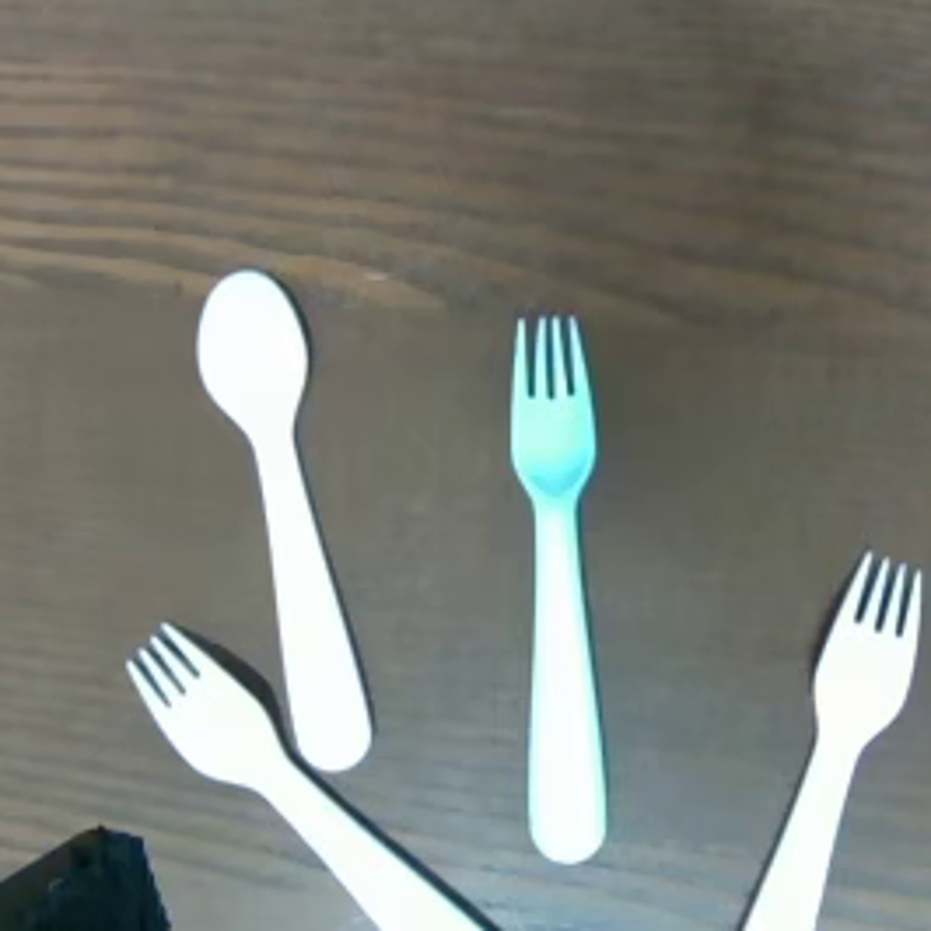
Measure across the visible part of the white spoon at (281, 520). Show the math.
Actual size ≈ 15.8 cm
Endpoints: (239, 275), (324, 768)
Size in the image = √((324 − 239)² + (768 − 275)²) = 500 px
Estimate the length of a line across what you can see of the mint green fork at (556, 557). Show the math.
Actual size ≈ 16.4 cm
Endpoints: (549, 316), (565, 862)
Size in the image = √((565 − 549)² + (862 − 316)²) = 546 px
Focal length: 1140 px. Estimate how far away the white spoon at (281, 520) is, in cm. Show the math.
Depth = focal length × actual size / size in the image = 1140 × 15.8 / 500 = 36.0 cm
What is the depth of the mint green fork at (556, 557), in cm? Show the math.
Depth = focal length × actual size / size in the image = 1140 × 16.4 / 546 = 34.2 cm
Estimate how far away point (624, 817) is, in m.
0.33
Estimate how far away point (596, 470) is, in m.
0.35
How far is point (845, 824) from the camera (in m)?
0.33
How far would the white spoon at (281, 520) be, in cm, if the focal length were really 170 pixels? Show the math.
Depth = focal length × actual size / size in the image = 170 × 15.8 / 500 = 5.4 cm
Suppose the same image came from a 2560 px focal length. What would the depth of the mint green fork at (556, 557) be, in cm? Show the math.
Depth = focal length × actual size / size in the image = 2560 × 16.4 / 546 = 76.9 cm
